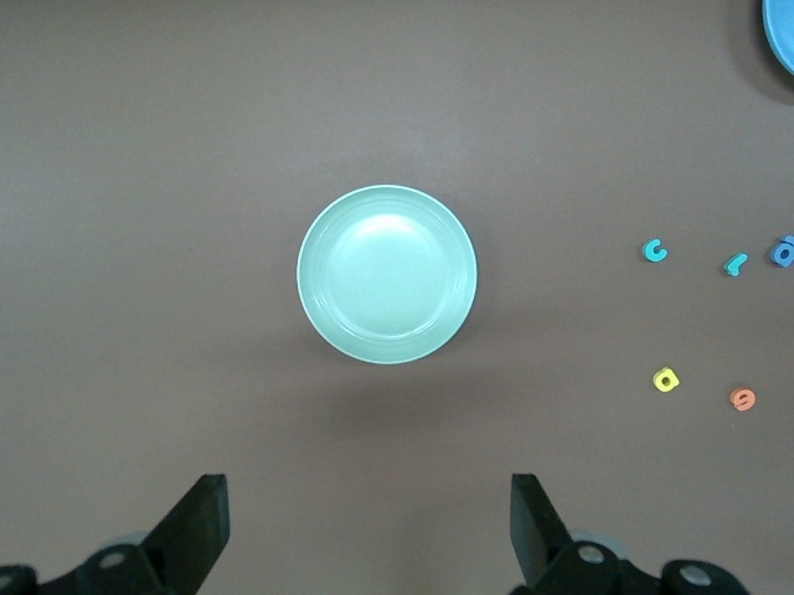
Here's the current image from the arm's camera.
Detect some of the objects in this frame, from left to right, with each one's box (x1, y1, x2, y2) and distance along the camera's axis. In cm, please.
blue plate: [297, 185, 476, 364], 54.8 cm
yellow letter: [653, 367, 680, 392], 57.1 cm

